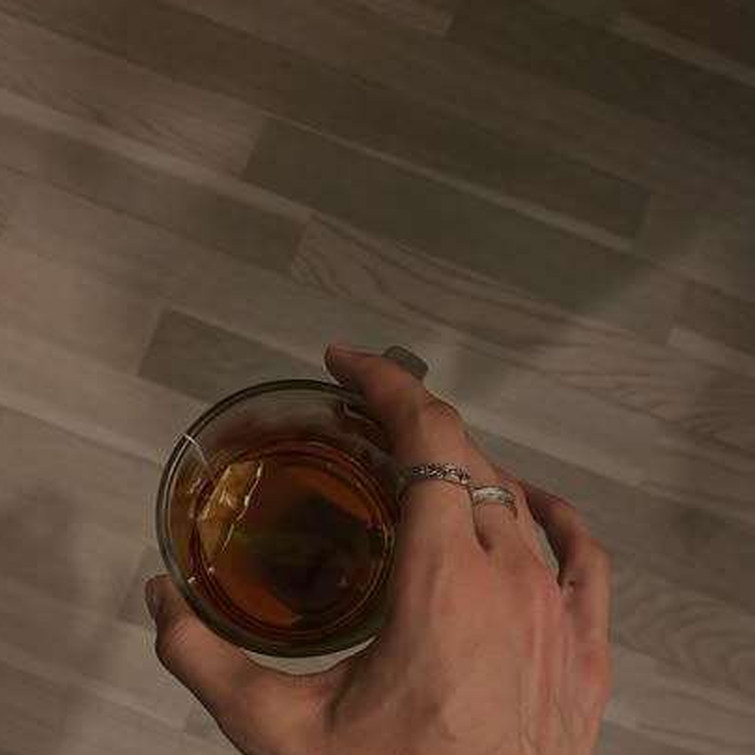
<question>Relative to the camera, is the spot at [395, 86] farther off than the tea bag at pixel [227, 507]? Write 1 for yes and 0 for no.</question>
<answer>1</answer>
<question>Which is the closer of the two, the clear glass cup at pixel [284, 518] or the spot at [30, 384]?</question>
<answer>the clear glass cup at pixel [284, 518]</answer>
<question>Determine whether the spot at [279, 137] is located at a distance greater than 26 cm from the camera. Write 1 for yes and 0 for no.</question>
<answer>1</answer>
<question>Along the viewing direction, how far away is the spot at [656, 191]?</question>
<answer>approx. 25.8 in</answer>
